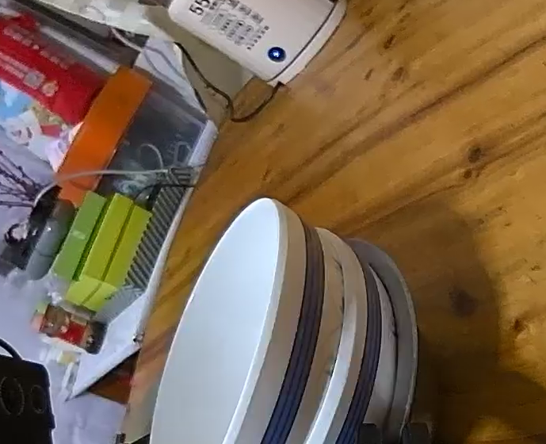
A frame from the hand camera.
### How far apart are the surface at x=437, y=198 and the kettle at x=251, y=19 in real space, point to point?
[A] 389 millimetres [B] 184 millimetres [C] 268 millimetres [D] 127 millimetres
[A] 389 millimetres

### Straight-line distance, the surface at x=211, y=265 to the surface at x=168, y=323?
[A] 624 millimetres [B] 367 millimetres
[B] 367 millimetres

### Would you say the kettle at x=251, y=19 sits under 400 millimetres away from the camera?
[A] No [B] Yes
[A] No

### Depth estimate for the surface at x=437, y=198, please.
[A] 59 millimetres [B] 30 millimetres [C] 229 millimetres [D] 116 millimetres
[C] 229 millimetres

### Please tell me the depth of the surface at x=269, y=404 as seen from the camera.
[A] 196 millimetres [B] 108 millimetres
[B] 108 millimetres

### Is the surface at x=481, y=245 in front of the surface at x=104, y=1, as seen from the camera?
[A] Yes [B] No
[A] Yes

